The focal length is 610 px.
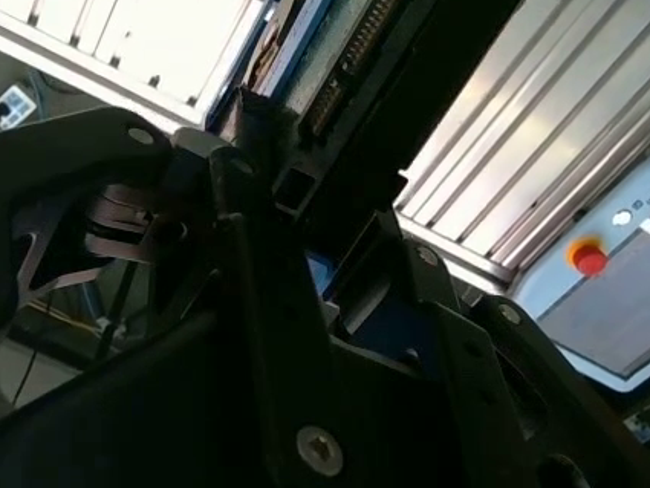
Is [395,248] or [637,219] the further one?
[637,219]

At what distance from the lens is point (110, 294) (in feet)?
5.165

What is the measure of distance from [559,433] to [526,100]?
0.526 m

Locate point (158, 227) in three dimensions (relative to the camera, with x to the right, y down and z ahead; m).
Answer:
(-0.031, -0.003, 0.110)

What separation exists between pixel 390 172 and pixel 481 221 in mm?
550

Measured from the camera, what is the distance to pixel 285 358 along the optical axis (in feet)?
0.250

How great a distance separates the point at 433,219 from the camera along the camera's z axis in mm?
656

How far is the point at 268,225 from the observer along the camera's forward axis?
100mm

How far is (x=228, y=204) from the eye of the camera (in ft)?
0.328

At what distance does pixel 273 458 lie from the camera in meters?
0.064

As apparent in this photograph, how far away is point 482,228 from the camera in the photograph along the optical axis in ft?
2.183

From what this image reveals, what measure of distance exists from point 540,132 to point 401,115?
521 mm

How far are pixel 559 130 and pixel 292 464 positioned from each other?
0.597 meters

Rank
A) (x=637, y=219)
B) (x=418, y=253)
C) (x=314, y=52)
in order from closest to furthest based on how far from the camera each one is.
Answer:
(x=418, y=253) → (x=314, y=52) → (x=637, y=219)

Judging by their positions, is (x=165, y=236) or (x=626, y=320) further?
(x=626, y=320)

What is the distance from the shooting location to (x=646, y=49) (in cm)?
55.8

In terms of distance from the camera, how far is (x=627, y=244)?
63.7cm

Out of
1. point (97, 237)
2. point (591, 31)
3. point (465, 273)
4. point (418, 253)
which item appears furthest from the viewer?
point (465, 273)

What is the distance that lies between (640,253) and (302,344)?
2.128 ft

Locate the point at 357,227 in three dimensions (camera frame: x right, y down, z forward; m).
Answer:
(0.007, -0.004, 0.134)

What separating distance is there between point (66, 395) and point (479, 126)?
573 millimetres

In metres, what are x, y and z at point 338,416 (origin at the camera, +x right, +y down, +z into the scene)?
(0.001, 0.020, 0.073)

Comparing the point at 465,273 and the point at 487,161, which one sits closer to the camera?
the point at 487,161
